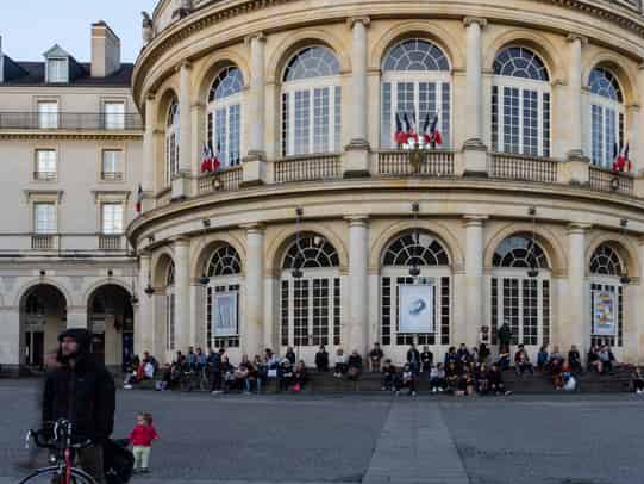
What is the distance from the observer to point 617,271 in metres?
31.1

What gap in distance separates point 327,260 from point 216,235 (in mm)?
4819

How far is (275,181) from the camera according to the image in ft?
98.1

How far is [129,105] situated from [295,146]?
78.1 feet

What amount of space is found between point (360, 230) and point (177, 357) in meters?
8.98

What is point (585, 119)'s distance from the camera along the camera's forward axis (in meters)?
29.8

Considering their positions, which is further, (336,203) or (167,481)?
(336,203)

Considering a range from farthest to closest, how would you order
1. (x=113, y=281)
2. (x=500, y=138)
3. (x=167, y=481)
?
(x=113, y=281) → (x=500, y=138) → (x=167, y=481)

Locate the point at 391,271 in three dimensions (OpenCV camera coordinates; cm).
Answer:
(238, 100, 2864)

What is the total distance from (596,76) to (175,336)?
19035 mm

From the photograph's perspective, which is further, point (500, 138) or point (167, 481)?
point (500, 138)

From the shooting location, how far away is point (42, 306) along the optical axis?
2088 inches

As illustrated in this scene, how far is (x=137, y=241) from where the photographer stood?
1521 inches

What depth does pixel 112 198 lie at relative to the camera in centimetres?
5018

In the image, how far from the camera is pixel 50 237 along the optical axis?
50368mm

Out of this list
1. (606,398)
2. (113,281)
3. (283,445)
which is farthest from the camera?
(113,281)

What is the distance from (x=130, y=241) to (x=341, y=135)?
14.8m

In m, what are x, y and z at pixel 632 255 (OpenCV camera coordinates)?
(11.83, 0.52, 30.91)

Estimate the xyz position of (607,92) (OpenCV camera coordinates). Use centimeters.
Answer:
(1100, -578, 3139)

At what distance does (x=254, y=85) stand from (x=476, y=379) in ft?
43.1

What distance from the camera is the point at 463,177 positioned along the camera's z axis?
2769 centimetres

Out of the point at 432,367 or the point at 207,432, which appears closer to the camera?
the point at 207,432

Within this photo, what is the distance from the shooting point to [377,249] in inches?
1118
